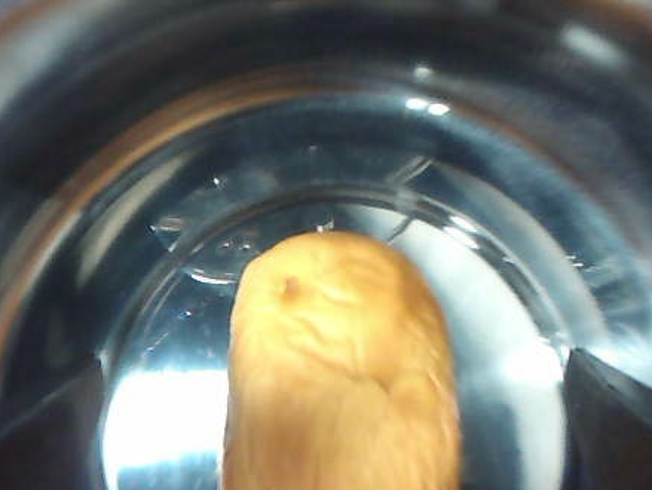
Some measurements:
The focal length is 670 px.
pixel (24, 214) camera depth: 154 millimeters
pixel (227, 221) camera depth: 190 millimeters
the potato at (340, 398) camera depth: 131 millimeters
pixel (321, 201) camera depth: 192 millimeters
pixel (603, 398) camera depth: 104 millimeters
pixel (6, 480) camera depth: 86 millimeters
